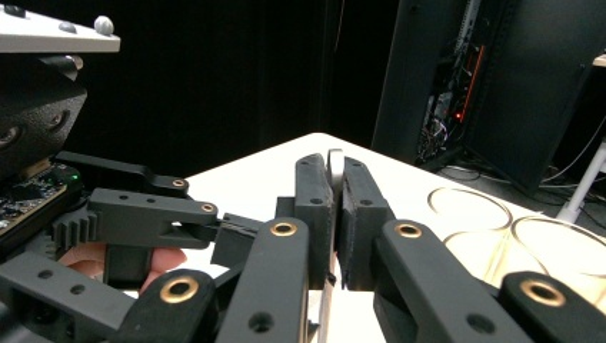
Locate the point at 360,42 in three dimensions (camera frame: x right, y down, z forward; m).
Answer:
(0.257, -0.563, 1.336)

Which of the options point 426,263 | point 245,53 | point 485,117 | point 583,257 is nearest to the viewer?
point 426,263

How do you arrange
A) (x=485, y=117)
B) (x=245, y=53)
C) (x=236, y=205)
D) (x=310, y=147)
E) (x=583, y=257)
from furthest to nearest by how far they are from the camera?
(x=485, y=117)
(x=245, y=53)
(x=310, y=147)
(x=236, y=205)
(x=583, y=257)

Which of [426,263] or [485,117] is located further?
[485,117]

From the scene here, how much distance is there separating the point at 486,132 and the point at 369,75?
840 millimetres

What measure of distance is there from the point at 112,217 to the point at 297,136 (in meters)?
1.514

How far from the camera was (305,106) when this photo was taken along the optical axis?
1.573 metres

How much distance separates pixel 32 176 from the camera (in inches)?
4.68

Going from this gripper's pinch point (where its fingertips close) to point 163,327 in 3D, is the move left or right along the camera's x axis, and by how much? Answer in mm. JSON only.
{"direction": "left", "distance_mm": 30}

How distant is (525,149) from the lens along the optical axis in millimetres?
1440

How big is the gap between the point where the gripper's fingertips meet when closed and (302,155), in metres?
0.471

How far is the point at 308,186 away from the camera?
8.9 centimetres

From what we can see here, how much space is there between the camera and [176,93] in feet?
3.829

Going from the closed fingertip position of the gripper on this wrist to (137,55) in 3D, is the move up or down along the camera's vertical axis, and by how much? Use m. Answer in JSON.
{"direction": "up", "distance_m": 0.404}

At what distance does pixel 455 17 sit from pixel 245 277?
1949 millimetres

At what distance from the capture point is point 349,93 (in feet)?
4.784

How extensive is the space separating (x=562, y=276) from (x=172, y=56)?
1212 millimetres

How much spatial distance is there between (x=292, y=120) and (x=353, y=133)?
0.313 m

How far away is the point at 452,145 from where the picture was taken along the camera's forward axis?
1836 millimetres

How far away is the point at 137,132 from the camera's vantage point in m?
1.124

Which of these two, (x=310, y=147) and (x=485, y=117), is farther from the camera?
(x=485, y=117)

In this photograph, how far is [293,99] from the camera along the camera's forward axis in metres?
1.515

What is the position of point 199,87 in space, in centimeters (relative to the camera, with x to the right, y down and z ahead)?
(-40.1, -33.3, 121.7)

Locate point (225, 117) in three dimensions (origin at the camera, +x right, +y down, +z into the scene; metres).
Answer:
(-0.328, -0.235, 1.336)

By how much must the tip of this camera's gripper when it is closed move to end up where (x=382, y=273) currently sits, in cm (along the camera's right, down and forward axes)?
(1.1, 1.6, -3.7)

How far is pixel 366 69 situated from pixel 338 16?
0.259 m

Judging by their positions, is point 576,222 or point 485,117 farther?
point 485,117
